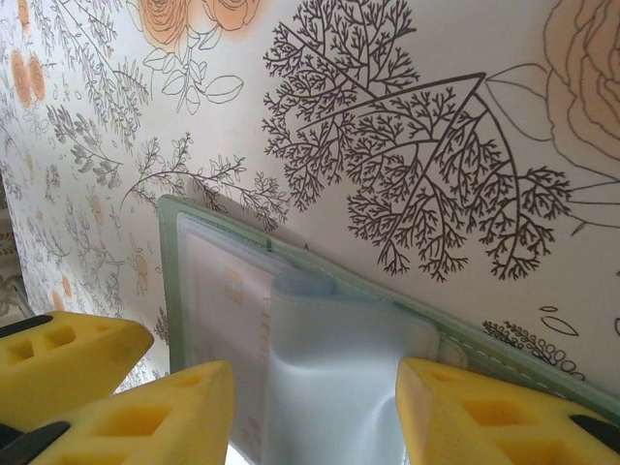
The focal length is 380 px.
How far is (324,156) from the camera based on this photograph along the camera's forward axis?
0.331 feet

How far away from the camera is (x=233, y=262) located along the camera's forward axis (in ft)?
0.408

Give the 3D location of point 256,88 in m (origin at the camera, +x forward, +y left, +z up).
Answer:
(0.112, 0.017, 0.043)

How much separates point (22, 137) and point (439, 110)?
353mm

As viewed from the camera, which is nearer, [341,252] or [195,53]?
[341,252]

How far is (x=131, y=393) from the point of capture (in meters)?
0.073

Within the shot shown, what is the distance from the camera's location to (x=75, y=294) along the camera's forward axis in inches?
11.99

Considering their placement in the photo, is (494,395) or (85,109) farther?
(85,109)

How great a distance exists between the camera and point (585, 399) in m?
0.070

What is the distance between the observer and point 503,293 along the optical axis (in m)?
0.077

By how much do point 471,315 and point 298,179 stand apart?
5.7 centimetres

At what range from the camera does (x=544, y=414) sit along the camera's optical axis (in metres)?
0.064

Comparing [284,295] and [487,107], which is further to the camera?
[284,295]

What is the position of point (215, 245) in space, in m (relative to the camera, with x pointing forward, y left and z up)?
(0.129, 0.033, -0.005)

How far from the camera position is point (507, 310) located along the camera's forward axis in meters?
0.077

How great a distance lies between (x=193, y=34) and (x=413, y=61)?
0.084 m

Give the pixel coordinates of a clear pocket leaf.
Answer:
(339, 359)

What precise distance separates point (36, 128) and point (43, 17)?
0.290 ft
